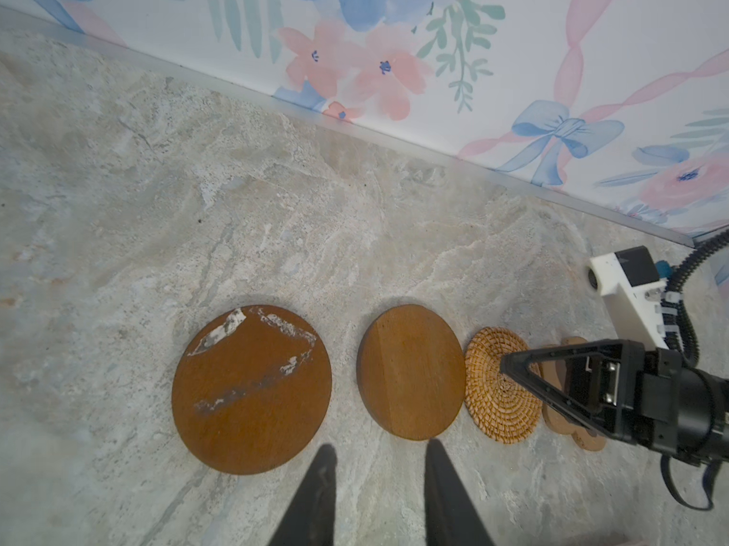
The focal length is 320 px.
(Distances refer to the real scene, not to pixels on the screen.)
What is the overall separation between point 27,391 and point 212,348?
0.335 feet

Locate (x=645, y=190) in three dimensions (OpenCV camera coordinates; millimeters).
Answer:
(452, -123, 501)

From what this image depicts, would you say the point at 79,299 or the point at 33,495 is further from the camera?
the point at 79,299

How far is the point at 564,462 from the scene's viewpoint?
33.2 centimetres

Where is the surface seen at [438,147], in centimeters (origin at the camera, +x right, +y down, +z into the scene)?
(9.5, -15.0, 41.0)

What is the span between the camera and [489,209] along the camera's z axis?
399mm

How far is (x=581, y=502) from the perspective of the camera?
0.325 meters

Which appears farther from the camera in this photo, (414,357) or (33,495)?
(414,357)

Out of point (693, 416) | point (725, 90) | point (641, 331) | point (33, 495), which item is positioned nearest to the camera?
point (33, 495)

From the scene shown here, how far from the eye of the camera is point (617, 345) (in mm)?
231

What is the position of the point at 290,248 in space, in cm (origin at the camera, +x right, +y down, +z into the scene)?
(-6.5, -2.0, 28.7)

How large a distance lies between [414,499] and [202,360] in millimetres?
198

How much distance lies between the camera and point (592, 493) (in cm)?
33.4

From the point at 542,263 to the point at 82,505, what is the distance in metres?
0.472

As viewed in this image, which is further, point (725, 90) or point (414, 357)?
point (725, 90)

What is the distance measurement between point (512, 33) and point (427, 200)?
0.526 feet

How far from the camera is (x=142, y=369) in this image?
223 millimetres

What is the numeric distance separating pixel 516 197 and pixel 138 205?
419mm

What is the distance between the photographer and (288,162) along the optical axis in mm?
311

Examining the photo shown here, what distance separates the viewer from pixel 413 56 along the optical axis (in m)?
0.308

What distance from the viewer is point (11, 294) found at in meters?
0.210

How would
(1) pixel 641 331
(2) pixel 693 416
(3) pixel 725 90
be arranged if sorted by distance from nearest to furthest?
1. (2) pixel 693 416
2. (1) pixel 641 331
3. (3) pixel 725 90

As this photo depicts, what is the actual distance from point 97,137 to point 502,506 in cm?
45.0
